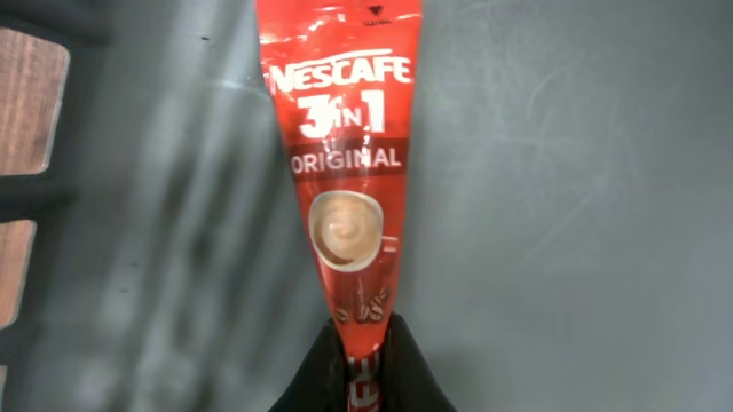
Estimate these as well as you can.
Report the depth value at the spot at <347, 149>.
7.5 centimeters
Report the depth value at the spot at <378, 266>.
7.8 centimeters
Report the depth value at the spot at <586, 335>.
9.8 centimeters
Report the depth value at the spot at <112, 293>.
9.5 centimeters
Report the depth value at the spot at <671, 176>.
9.1 centimeters
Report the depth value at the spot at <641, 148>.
9.0 centimeters
